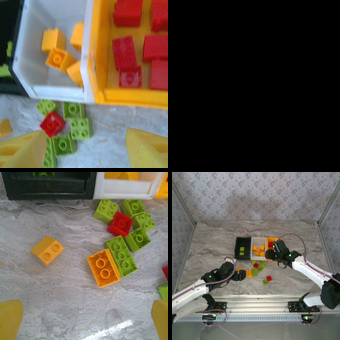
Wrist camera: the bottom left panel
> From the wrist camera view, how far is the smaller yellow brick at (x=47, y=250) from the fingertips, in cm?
10.3 cm
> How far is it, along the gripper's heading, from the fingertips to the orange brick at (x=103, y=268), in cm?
10.6 cm
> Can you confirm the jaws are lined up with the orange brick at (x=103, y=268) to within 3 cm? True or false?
false
